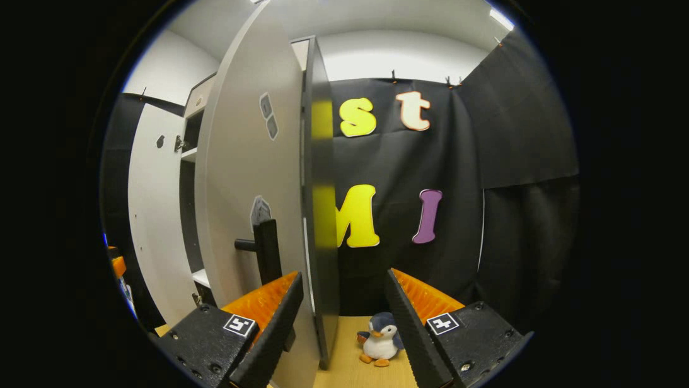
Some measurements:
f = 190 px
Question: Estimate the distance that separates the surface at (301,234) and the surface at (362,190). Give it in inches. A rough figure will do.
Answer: 22 inches.

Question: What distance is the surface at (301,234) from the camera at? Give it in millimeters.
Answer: 330 millimeters.

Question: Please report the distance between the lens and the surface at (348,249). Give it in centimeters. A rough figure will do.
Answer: 86 centimeters.

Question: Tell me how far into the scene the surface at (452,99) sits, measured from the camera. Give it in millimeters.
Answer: 839 millimeters.

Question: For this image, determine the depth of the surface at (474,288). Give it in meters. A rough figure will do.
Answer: 0.76 meters.

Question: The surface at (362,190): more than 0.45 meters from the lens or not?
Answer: Yes.

